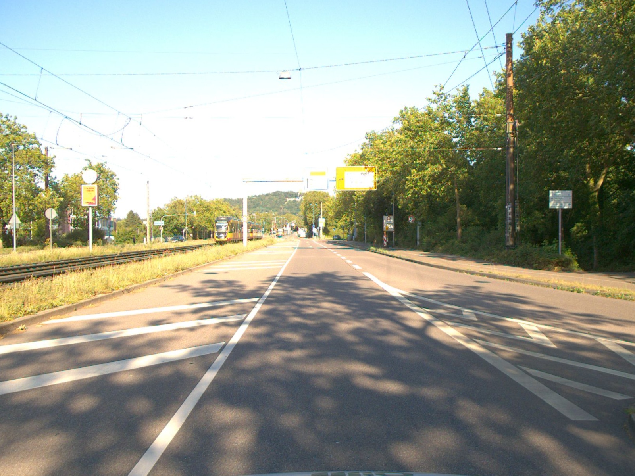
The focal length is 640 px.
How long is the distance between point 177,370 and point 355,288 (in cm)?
1139

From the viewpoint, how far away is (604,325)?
11557 millimetres

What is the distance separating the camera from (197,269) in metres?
26.2

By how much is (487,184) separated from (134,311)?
4328 centimetres

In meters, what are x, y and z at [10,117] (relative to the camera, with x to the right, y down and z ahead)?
(-32.67, -12.27, 68.81)

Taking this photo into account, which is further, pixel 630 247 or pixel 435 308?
pixel 630 247

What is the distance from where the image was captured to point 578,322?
1197 cm

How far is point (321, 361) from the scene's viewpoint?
7.79m

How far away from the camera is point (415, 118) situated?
45.3 meters

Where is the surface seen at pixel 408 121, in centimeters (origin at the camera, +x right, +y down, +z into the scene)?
(774, -948, 5458)

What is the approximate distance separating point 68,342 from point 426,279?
15229 millimetres

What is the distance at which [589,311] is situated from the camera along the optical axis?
13.9 m

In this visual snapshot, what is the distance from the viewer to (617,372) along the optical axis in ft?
24.1

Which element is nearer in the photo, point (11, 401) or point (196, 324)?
point (11, 401)

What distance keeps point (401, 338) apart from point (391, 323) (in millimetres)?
1646

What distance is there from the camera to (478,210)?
175 ft

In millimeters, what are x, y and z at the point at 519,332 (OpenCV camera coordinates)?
(3309, 1478, 10445)

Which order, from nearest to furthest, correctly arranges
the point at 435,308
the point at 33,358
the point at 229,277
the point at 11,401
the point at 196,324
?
the point at 11,401
the point at 33,358
the point at 196,324
the point at 435,308
the point at 229,277

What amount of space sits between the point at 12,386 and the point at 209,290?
35.4ft

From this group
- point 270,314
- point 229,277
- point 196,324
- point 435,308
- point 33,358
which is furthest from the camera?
point 229,277

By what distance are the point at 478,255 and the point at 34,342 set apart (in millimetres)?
30745

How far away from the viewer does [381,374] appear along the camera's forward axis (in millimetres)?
7076

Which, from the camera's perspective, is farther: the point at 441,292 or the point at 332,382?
the point at 441,292
